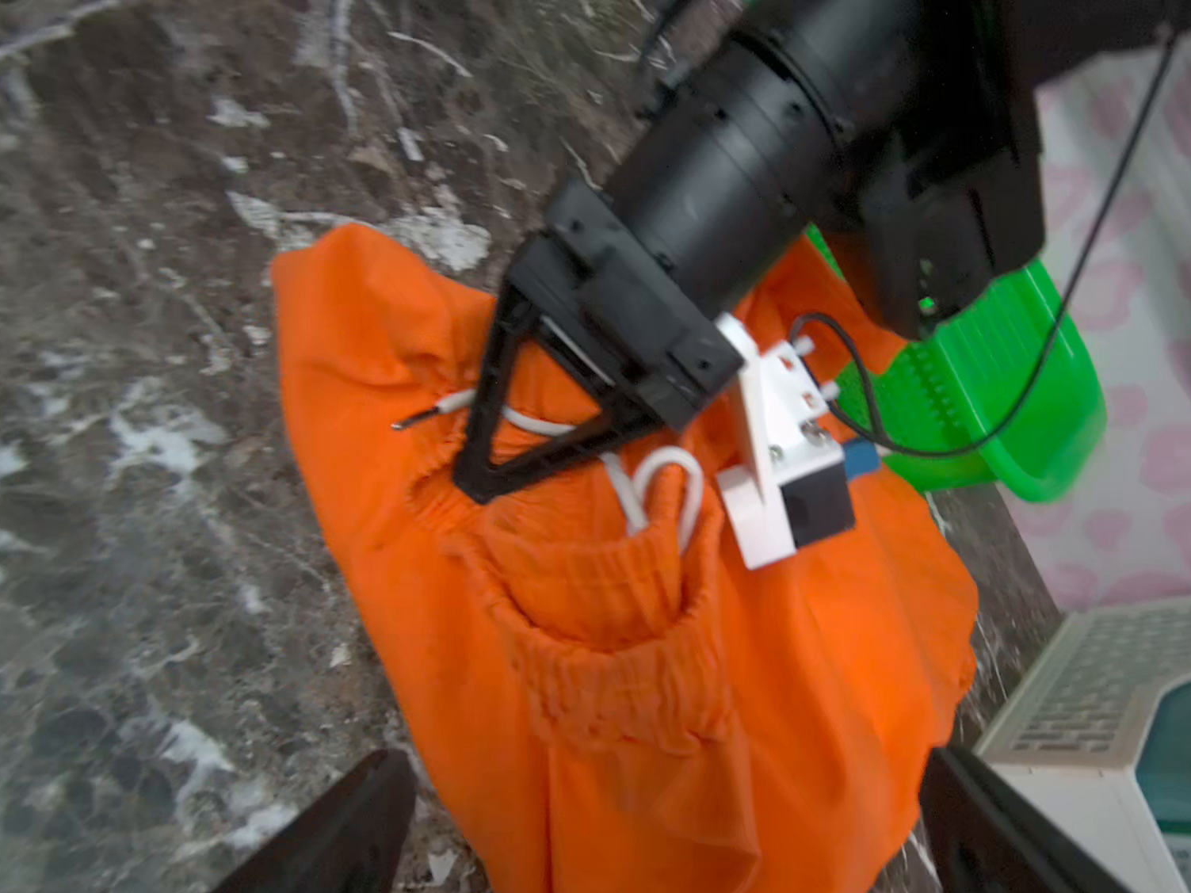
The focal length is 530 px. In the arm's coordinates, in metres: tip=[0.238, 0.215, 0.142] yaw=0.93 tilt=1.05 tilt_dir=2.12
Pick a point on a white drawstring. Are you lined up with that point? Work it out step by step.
White drawstring: at (631, 490)
Where the gripper would land if lowered vertically: (489, 773)
Offset right in the image: about 0.011 m
Offset up in the image: about 0.071 m
Image right, in the arm's axes = (cos(yaw), sin(yaw)) = (cos(0.93), sin(0.93)) = (0.598, 0.802)
Image up, in the arm's axes = (-sin(yaw), cos(yaw)) = (-0.802, 0.598)
Move = offset right * image right + offset up * image up = 0.011 * (0.598, 0.802) + 0.071 * (-0.802, 0.598) = (-0.050, 0.051) m
Goal = tip + move = (0.238, 0.215) + (-0.050, 0.051) = (0.188, 0.266) m
Length of the move = sqrt((-0.050)^2 + 0.051^2) = 0.071 m
Lined up (within 0.02 m)? 0.071 >= 0.02, so no
